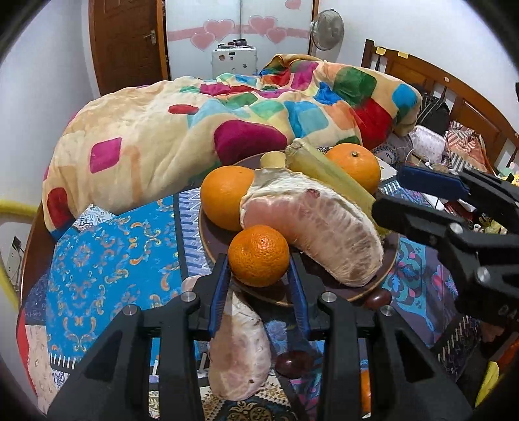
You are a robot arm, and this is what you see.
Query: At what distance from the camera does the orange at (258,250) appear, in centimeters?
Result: 10 cm
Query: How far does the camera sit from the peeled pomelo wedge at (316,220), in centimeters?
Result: 13 cm
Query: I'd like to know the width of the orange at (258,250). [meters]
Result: 0.03 m
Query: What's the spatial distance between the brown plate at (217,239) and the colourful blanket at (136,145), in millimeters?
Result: 335 mm
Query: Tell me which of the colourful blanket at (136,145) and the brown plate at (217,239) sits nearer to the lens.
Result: The brown plate
